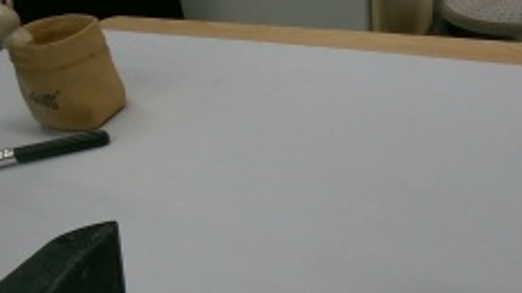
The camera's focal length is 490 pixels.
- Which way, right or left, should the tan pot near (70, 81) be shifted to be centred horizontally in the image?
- right
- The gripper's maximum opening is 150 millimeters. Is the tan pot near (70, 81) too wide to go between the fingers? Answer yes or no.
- no
